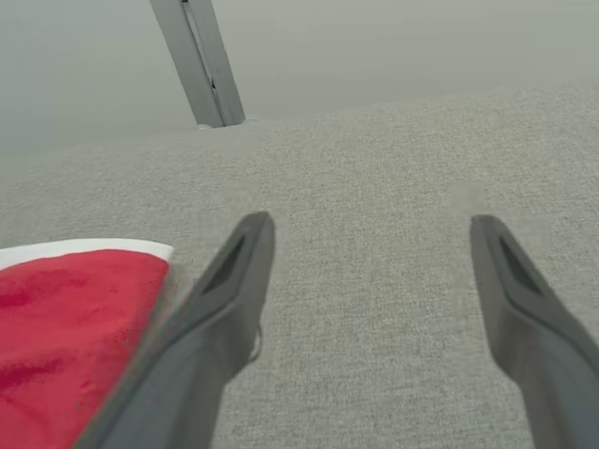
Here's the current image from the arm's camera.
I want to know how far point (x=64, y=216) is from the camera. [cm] 35.6 centimeters.
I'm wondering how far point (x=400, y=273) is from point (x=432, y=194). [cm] 6.8 centimeters.
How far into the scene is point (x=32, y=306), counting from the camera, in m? 0.240 meters.
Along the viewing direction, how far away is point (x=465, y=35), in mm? 645 millimeters.
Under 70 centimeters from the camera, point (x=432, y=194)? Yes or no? Yes.
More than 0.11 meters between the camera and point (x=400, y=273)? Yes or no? Yes.
